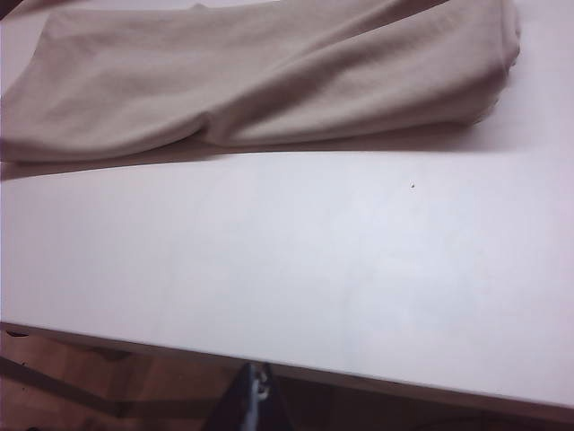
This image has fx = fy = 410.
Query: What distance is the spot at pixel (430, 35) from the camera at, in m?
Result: Estimated at 0.307 m.
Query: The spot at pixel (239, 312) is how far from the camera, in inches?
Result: Depth: 10.1 in.
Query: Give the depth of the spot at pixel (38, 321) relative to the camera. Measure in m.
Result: I'd say 0.311 m.
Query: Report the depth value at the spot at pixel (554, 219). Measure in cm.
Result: Roughly 22.5 cm from the viewpoint.
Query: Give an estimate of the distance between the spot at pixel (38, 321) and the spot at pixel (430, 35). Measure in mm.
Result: About 366 mm.
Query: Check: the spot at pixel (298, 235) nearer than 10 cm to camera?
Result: No
